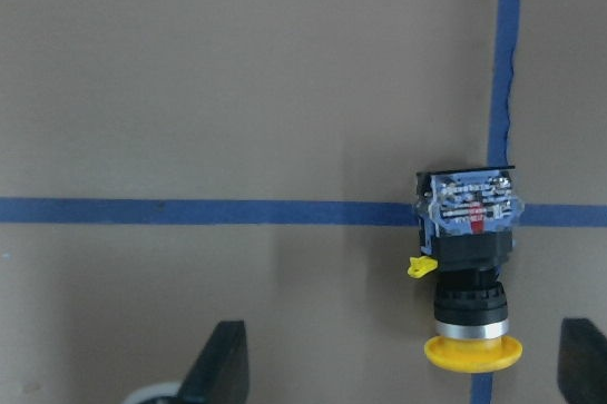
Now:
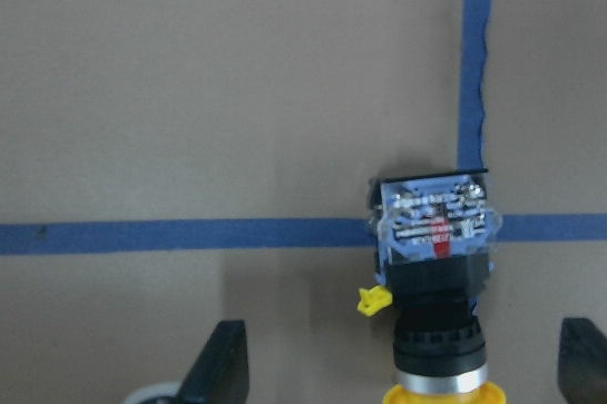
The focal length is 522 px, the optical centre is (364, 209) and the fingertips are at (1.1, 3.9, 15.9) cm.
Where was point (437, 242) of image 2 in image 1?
[473, 221]
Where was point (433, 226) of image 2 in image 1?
[471, 209]
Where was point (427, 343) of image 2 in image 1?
[463, 299]
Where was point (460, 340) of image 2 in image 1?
[489, 297]
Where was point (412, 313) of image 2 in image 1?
[451, 276]
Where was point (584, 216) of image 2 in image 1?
[587, 207]
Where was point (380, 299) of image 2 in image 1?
[427, 265]
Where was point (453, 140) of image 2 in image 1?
[485, 143]
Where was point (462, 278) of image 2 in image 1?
[492, 250]
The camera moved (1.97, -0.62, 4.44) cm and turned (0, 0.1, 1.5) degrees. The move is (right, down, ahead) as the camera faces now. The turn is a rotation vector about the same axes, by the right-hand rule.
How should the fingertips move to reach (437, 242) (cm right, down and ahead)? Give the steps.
Match in image 1: (473, 221)
Lens distortion: small
Without the rotation = (473, 221) rotated by (0, -0.1, -1.5) degrees = (472, 218)
Disparity in x = 472 − 437 = 35 px
Pixels from centre = 472 − 364 = 108 px
Depth = (focal length × move right − pixels from centre × move ahead) / disparity = (522 × 1.97 − 108 × 4.44) / 35 = (1028.34 − 479.52) / 35 = 548.82 / 35 = 15.7 cm
Right of the camera = (x − centre x) × depth / focal length = (437 − 364) × 15.7 / 522 = 2.2 cm
Down from the camera = (y − centre y) × depth / focal length = (242 − 209) × 15.7 / 522 = 1.0 cm
Offset = (right, down, depth) − fingertips = (2.2, 1.0, 15.7) − (1.1, 3.9, 15.9) = (1.1, -2.9, -0.2) cm
Would closing now pinch that exact spot? no
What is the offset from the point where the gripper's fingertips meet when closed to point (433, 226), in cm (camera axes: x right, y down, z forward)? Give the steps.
Match in image 1: (471, 209)
Lens distortion: small
Without the rotation = (471, 209) rotated by (0, -0.1, -1.5) degrees = (470, 206)
Disparity in x = 470 − 433 = 37 px
Pixels from centre = 470 − 364 = 106 px
Depth = (focal length × move right − pixels from centre × move ahead) / disparity = (522 × 1.97 − 106 × 4.44) / 37 = (1028.34 − 470.64) / 37 = 557.7 / 37 = 15.1 cm
Right of the camera = (x − centre x) × depth / focal length = (433 − 364) × 15.1 / 522 = 2.0 cm
Down from the camera = (y − centre y) × depth / focal length = (226 − 209) × 15.1 / 522 = 0.5 cm
Offset = (right, down, depth) − fingertips = (2.0, 0.5, 15.1) − (1.1, 3.9, 15.9) = (0.9, -3.4, -0.8) cm
Would closing now pinch that exact spot? no
